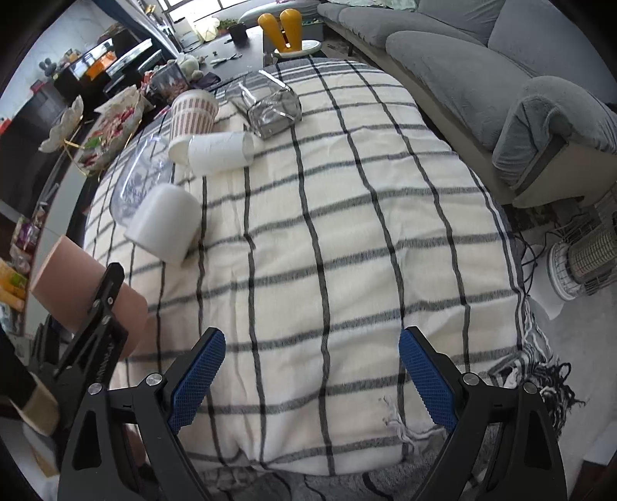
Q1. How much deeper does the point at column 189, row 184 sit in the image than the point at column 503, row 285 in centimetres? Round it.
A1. Approximately 10 cm

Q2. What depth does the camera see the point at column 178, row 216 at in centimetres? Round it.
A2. Approximately 18 cm

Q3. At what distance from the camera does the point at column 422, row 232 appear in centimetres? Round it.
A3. Approximately 18 cm

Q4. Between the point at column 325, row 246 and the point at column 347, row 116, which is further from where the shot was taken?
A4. The point at column 347, row 116

